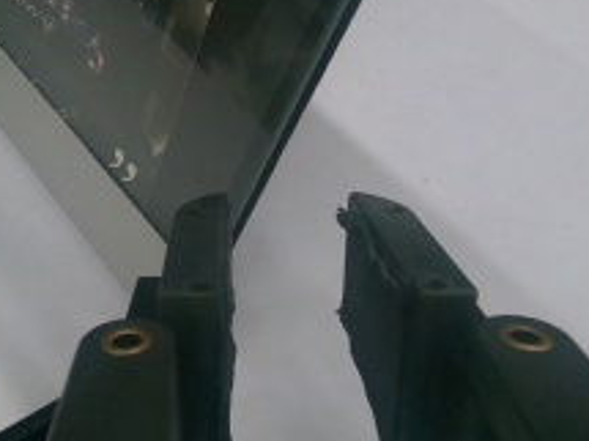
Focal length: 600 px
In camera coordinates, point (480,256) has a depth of 20.4 cm.
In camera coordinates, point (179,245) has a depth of 8.4 cm.
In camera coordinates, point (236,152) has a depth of 9.8 cm.
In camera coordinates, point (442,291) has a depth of 7.4 cm.
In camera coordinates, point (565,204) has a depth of 22.9 cm.
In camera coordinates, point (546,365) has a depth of 6.6 cm.
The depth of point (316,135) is 21.7 cm.
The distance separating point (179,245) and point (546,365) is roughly 4.8 cm.
